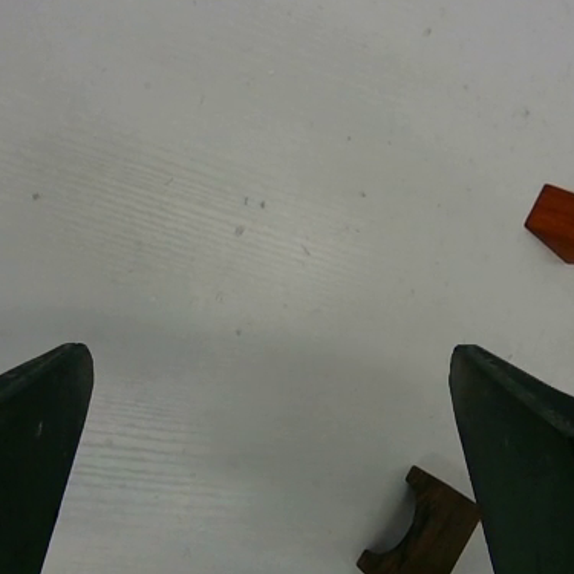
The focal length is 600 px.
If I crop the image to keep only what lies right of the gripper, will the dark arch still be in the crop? yes
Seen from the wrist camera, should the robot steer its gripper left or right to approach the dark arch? right
